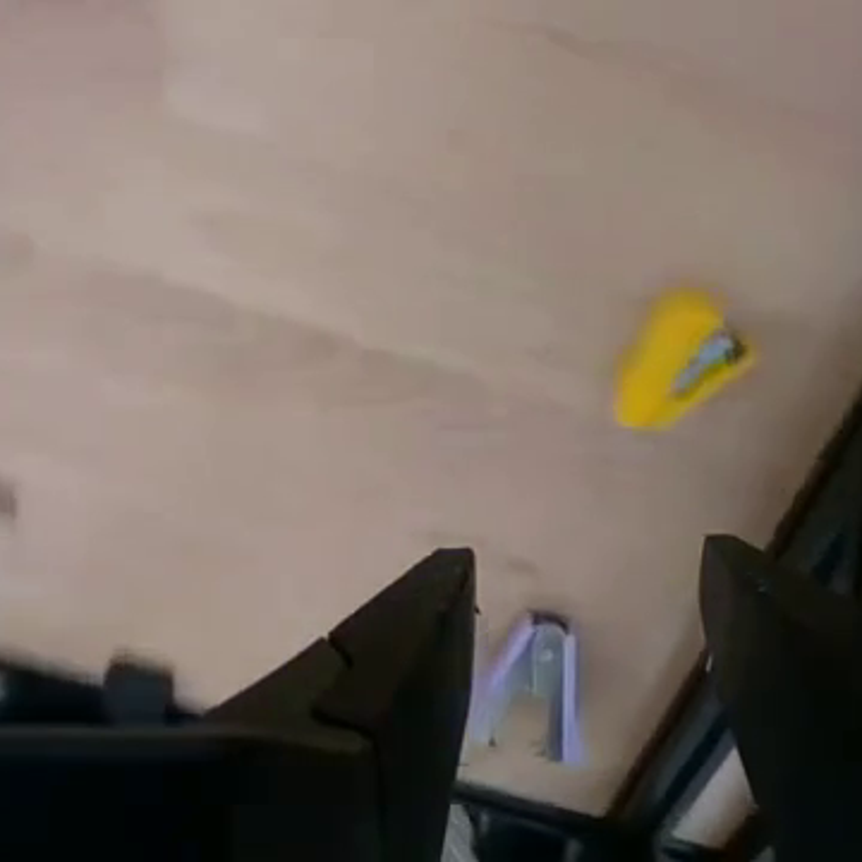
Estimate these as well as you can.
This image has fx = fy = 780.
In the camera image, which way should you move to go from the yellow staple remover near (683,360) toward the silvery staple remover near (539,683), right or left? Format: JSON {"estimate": "left"}
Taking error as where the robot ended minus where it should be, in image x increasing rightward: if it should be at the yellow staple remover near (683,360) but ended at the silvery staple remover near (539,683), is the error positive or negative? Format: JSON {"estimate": "negative"}
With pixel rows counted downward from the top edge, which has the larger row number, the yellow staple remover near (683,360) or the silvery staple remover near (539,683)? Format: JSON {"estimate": "the silvery staple remover"}
